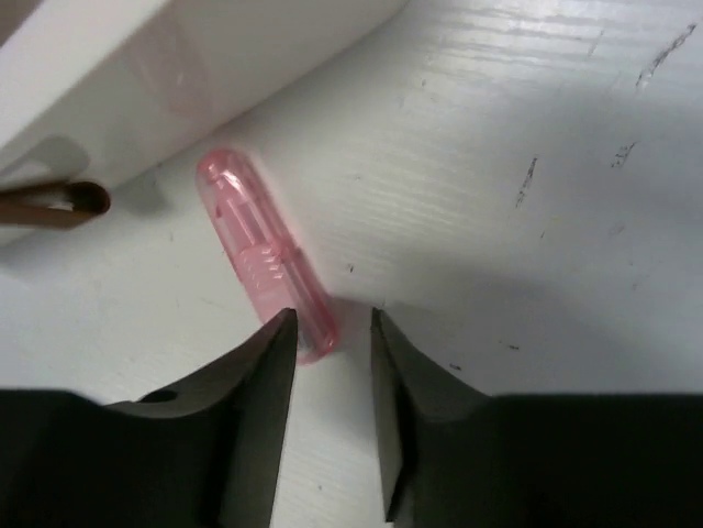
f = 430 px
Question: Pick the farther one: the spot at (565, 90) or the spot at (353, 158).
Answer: The spot at (353, 158) lies farther out.

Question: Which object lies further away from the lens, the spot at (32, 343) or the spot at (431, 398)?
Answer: That would be the spot at (32, 343).

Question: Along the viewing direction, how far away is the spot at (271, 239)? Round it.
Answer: Roughly 16 centimetres.

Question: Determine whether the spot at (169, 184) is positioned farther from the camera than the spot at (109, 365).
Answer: No.

